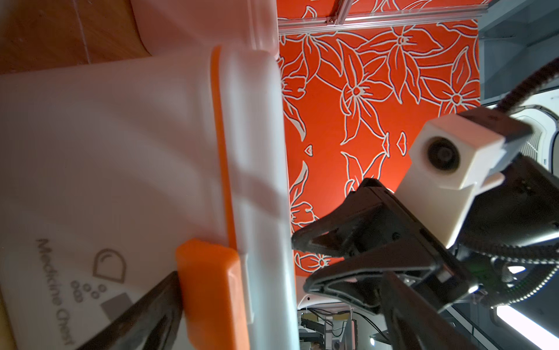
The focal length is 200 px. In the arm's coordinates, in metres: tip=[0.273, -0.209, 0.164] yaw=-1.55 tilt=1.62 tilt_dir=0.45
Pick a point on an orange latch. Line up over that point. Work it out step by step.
Orange latch: pixel (211, 297)
Where the gripper would land: (117, 300)
Gap right in the image ≈ -0.007 m (as if seen from straight overhead; perspective puts the point's pixel right of the landing spot)
Gap up in the image ≈ -0.018 m
Image right, in the arm's axes = (cos(yaw), sin(yaw)) = (cos(-1.55), sin(-1.55)) = (0.021, -1.000)
Image up, in the arm's axes = (-sin(yaw), cos(yaw)) = (1.000, 0.021)
Move = gap right · image right + gap up · image up = -0.007 · (0.021, -1.000) + (-0.018) · (1.000, 0.021) = (-0.018, 0.007) m
New position = tip + move = (0.273, -0.209) + (-0.018, 0.007) = (0.255, -0.202) m
Distance to move = √((-0.018)² + 0.007²) = 0.019 m
Lined up before the move (within 0.02 m)? 0.019 < 0.02, so yes
